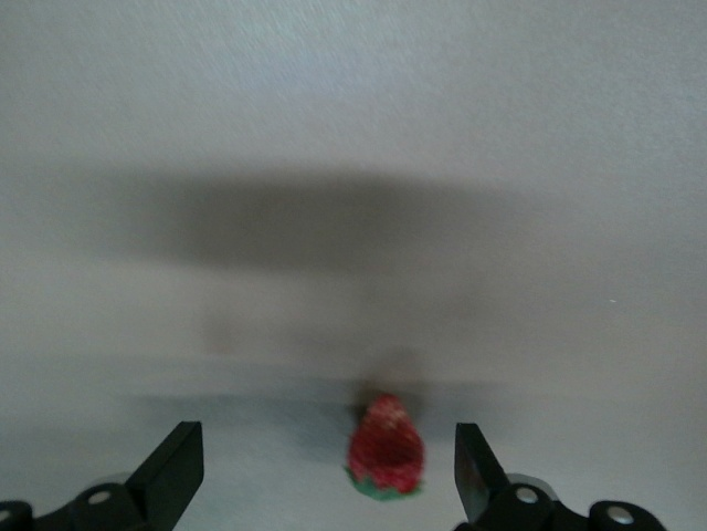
1. What vertical offset, in the gripper frame, lies between the red strawberry at (387, 448) and the gripper's approach axis? Report lengths in millimeters.
Down 1 millimetre.
2. The red strawberry at (387, 448) sideways from the fingers: how far? Report lengths in millimeters.
Right 21 millimetres.
